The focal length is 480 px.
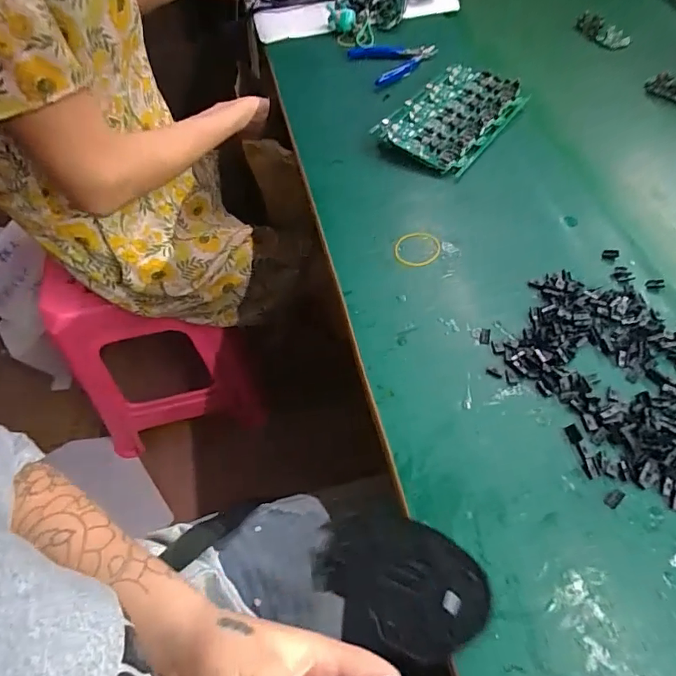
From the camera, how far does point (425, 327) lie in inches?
17.56

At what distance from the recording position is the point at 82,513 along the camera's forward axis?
340mm

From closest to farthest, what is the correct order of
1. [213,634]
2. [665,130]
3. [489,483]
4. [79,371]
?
[213,634] → [489,483] → [665,130] → [79,371]

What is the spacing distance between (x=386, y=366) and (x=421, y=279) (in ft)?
0.353

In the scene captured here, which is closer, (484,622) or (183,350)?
(484,622)

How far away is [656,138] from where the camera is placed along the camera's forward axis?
0.664m

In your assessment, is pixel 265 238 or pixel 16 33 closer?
pixel 16 33

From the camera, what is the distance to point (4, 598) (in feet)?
0.629

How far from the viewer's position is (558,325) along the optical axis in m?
0.426

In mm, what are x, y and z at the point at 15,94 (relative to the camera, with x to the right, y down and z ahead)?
(-313, -236, 470)

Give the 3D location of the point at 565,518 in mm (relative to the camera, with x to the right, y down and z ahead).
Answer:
(162, 128, 344)

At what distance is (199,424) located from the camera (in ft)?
3.868

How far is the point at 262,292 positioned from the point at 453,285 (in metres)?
0.407

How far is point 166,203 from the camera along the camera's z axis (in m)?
0.708

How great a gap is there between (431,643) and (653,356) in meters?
0.291

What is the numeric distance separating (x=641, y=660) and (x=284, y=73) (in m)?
0.839

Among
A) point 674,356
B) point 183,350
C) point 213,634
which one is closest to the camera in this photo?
point 213,634

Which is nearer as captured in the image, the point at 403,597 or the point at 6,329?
the point at 403,597

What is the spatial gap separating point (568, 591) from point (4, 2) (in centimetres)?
64.3

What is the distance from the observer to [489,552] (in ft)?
1.087

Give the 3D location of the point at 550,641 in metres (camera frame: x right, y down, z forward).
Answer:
(0.133, 0.189, 0.303)

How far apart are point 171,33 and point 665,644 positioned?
1098mm

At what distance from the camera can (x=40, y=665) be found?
0.609ft
